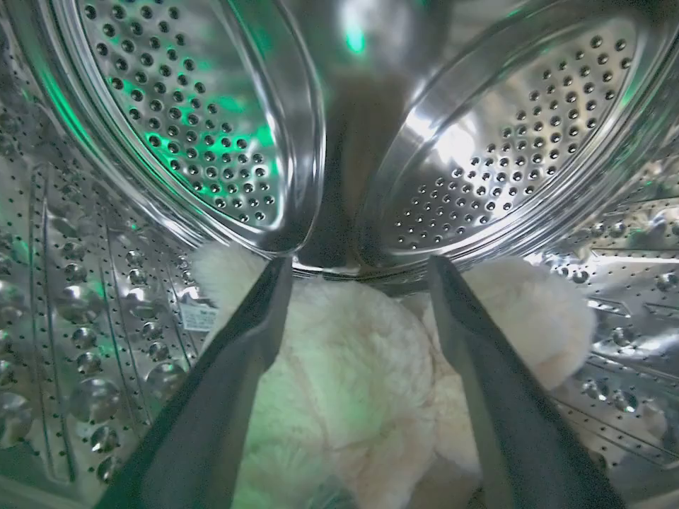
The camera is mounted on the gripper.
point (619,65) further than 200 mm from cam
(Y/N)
Y
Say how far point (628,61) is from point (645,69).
17 mm
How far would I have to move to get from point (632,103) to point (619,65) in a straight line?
34 mm
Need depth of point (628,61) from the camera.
267 mm
